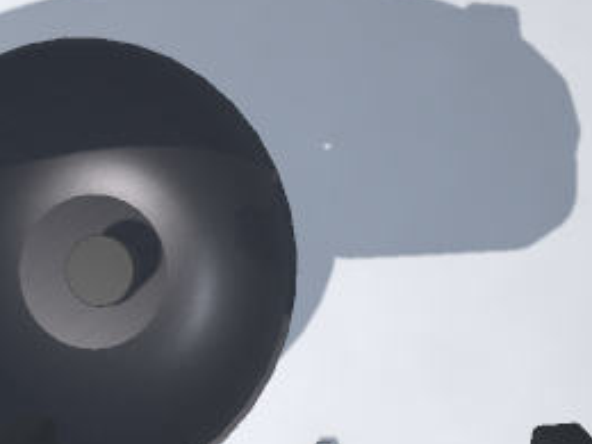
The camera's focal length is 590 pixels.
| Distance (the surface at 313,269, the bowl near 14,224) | 16.2 cm. |
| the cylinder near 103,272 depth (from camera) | 26.9 cm. |
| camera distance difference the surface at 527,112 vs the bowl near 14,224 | 5.3 cm. |
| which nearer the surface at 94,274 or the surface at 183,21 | The surface at 94,274. |
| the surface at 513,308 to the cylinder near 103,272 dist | 22.6 cm. |
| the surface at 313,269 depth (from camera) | 31.3 cm. |
